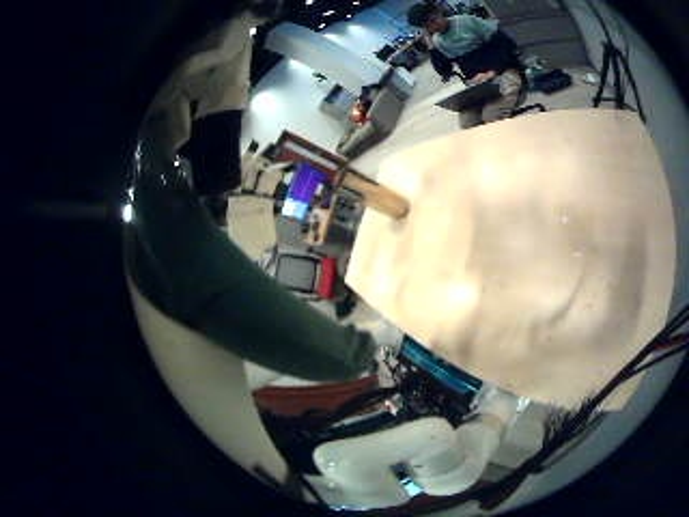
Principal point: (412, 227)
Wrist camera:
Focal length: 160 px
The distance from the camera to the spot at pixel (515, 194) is 1.2 ft.
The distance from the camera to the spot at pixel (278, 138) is 8.3 ft.
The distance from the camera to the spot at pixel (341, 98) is 9.6 ft.
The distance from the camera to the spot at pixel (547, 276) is 0.9 ft.
